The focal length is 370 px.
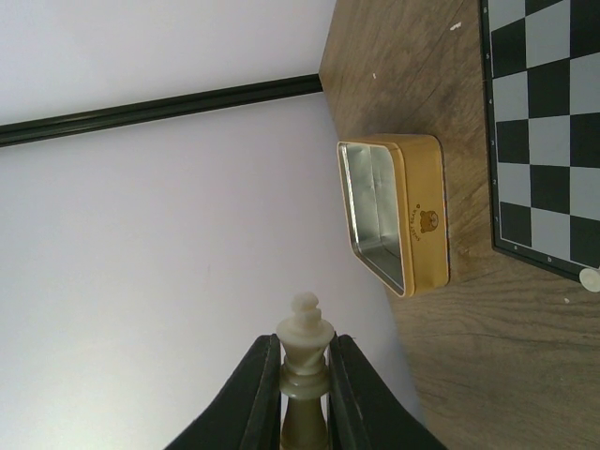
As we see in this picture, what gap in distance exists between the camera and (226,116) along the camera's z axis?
0.774 m

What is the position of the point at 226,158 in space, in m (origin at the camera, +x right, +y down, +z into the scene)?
(-0.147, -0.135, 0.751)

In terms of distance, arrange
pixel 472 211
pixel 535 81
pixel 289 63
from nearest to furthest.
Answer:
pixel 535 81, pixel 472 211, pixel 289 63

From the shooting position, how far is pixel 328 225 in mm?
734

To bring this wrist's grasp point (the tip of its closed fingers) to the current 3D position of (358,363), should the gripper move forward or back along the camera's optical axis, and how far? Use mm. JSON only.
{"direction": "back", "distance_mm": 20}

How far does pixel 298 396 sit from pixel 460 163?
0.332 metres

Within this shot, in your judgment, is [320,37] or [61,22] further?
[320,37]

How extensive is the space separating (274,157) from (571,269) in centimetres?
59.3

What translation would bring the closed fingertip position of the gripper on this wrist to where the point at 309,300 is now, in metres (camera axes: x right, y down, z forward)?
(0.001, -0.014, 0.002)

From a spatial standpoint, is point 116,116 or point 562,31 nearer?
point 562,31

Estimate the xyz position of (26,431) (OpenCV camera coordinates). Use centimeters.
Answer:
(-44.4, 33.8, 59.4)

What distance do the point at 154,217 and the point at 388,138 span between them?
481 mm

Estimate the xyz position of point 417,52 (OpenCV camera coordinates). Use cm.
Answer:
(12.8, -18.5, 38.8)

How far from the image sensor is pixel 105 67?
0.625 meters

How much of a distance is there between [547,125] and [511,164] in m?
0.044

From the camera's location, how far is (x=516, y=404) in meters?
0.359

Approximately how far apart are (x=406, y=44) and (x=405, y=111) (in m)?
0.074

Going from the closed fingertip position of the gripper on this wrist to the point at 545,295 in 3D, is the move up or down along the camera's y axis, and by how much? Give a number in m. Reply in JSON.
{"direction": "down", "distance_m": 0.023}

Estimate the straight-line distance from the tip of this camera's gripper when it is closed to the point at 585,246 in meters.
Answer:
0.226

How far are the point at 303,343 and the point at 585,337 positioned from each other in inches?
10.96

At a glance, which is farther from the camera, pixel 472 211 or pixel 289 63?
pixel 289 63

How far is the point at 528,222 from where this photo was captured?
271 mm

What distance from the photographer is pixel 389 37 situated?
0.438 metres

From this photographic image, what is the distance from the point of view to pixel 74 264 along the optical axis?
668 mm

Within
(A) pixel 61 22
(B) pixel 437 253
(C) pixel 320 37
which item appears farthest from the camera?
(C) pixel 320 37

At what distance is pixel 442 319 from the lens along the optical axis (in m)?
0.469

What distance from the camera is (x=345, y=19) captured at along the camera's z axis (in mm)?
553
